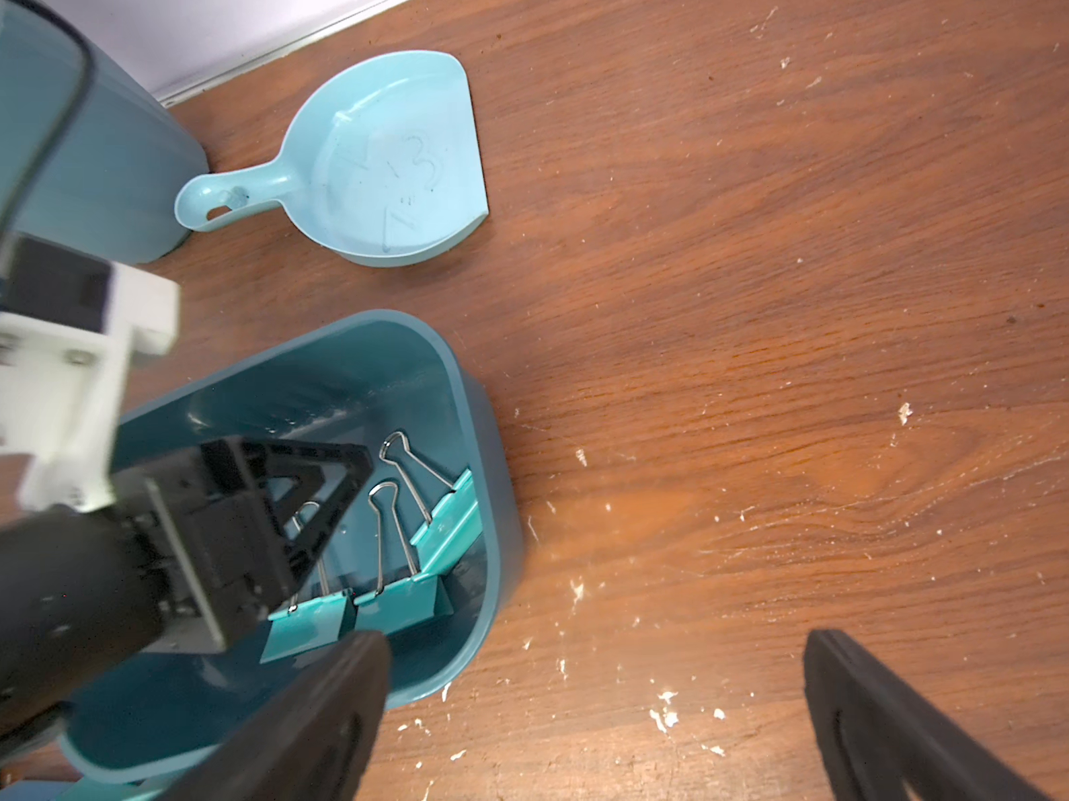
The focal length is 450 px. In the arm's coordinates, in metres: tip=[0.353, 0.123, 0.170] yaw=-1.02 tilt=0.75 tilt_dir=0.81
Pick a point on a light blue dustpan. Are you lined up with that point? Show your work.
Light blue dustpan: pixel (374, 177)
Where the gripper would land if lowered vertically: (636, 578)
Gap right in the image ≈ -0.177 m
Gap up in the image ≈ 0.246 m
Image right, in the arm's axes = (cos(yaw), sin(yaw)) = (cos(-1.02), sin(-1.02)) = (0.523, -0.852)
Image up, in the arm's axes = (-sin(yaw), cos(yaw)) = (0.852, 0.523)
Move = gap right · image right + gap up · image up = -0.177 · (0.523, -0.852) + 0.246 · (0.852, 0.523) = (0.117, 0.279) m
Goal = tip + move = (0.353, 0.123) + (0.117, 0.279) = (0.470, 0.402) m
Distance to move = √(0.117² + 0.279²) = 0.303 m
Lined up (within 0.02 m)? 0.303 ≥ 0.02, so no
